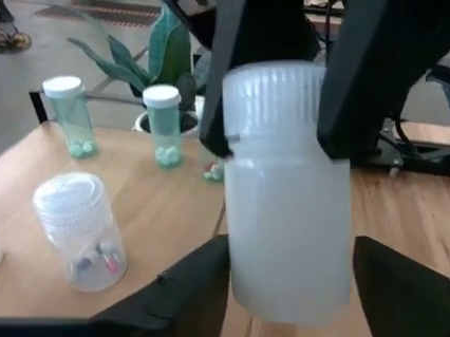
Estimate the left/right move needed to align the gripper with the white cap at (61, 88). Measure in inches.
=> 6.6 in left
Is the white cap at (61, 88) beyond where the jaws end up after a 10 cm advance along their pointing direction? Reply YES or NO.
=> YES
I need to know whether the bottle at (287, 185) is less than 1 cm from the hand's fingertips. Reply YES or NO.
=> NO
